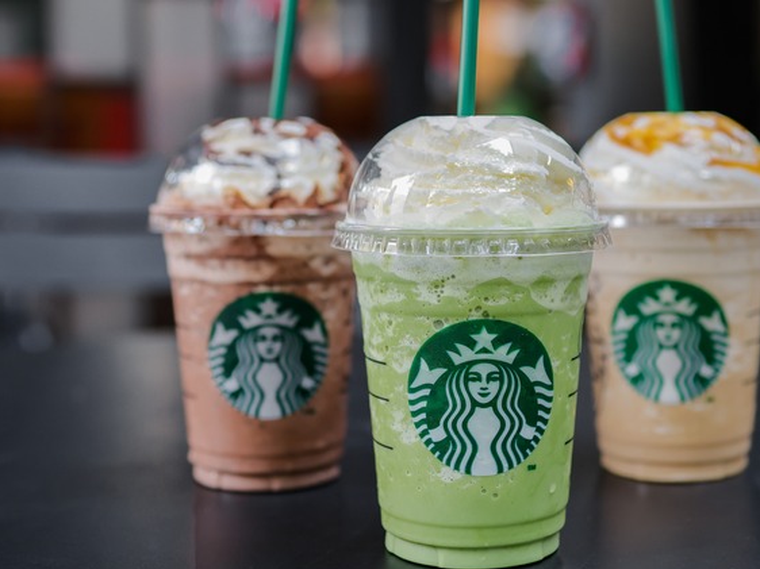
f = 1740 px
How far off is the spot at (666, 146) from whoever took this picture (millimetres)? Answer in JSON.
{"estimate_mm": 764}

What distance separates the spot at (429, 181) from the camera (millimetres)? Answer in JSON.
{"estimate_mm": 642}

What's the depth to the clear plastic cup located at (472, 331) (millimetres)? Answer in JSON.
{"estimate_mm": 634}

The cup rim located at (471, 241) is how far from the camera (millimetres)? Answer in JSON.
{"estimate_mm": 625}

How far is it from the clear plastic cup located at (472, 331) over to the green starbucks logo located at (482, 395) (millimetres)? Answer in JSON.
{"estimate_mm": 24}

